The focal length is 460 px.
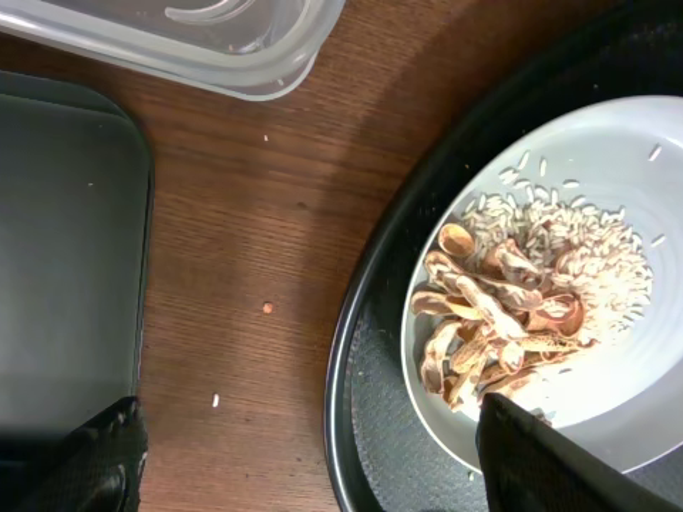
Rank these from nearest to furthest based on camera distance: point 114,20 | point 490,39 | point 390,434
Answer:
point 114,20
point 490,39
point 390,434

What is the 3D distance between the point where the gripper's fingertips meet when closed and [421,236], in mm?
113

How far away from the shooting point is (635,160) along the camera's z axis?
0.677 ft

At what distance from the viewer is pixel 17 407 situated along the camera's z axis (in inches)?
7.73

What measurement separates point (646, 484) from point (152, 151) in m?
0.317

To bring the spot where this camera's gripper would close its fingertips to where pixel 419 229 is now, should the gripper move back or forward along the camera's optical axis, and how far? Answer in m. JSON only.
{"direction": "forward", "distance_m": 0.096}

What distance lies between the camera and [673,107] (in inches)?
7.69

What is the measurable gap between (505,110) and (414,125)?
35 millimetres

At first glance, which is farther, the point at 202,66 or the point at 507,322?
the point at 507,322

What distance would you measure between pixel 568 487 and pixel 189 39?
176 millimetres

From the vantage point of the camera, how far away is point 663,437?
0.250 m

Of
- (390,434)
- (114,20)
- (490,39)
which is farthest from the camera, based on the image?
(390,434)

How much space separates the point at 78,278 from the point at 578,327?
22.6 centimetres

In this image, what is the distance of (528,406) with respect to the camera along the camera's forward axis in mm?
235

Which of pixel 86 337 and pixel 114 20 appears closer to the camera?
pixel 114 20

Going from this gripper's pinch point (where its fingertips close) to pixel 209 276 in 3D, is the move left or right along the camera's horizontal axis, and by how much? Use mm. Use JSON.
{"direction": "left", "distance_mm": 51}

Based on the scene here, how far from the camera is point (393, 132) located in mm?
193

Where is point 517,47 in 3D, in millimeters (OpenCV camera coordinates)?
(71, -84, 190)

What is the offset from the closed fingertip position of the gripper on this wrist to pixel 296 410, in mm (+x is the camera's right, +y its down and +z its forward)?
(-16, 41, 130)

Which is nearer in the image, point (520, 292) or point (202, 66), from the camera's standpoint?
point (202, 66)

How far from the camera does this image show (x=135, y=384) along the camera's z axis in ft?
0.669

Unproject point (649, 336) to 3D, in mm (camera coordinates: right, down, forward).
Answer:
(155, 40, 239)

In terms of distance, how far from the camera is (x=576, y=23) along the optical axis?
0.624ft

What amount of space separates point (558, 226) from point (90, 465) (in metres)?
0.198

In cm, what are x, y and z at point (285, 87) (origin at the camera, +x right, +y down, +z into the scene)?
(-2.2, -6.6, 17.9)

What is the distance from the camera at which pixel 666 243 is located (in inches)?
8.79

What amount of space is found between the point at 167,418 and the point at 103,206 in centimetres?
10.3
